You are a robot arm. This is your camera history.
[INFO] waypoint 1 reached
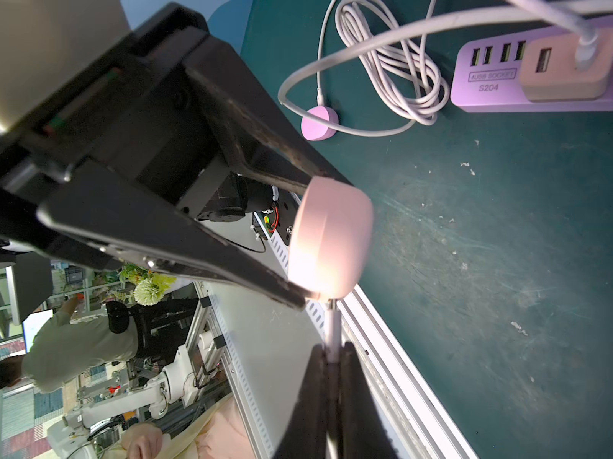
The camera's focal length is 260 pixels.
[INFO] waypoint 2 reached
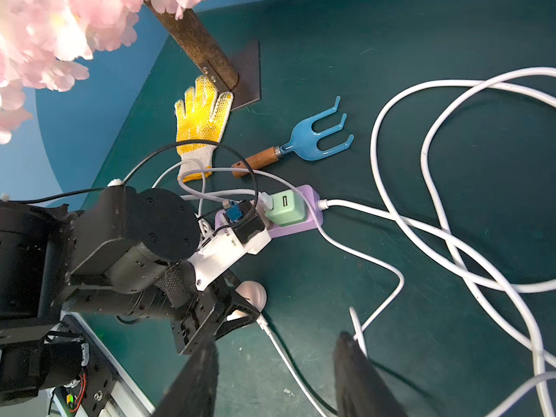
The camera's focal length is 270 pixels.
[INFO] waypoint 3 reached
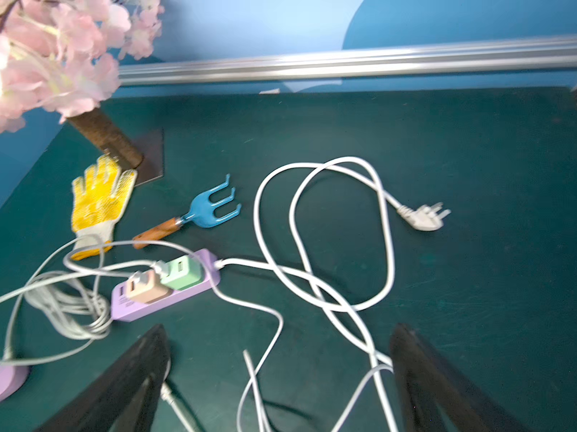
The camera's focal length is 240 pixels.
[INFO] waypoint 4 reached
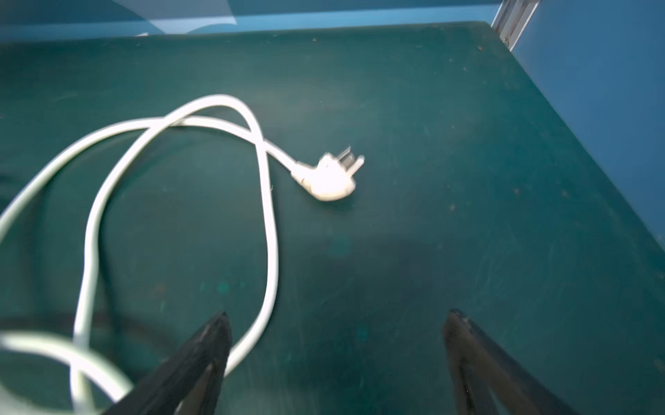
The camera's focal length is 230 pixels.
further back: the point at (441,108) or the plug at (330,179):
the point at (441,108)
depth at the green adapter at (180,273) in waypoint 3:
32.0 centimeters
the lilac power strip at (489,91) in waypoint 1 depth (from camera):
19.4 centimeters
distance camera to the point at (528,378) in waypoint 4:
6.3 centimeters
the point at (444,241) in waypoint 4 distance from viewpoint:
18.0 centimeters
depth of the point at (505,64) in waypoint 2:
32.7 centimeters
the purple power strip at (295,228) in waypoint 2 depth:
36.1 centimeters
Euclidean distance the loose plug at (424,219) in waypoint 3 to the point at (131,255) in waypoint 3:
48.5 centimeters
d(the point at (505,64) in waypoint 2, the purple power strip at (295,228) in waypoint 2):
31.8 centimeters
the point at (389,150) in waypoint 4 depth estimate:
22.6 centimeters
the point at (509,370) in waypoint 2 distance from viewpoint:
25.1 centimeters
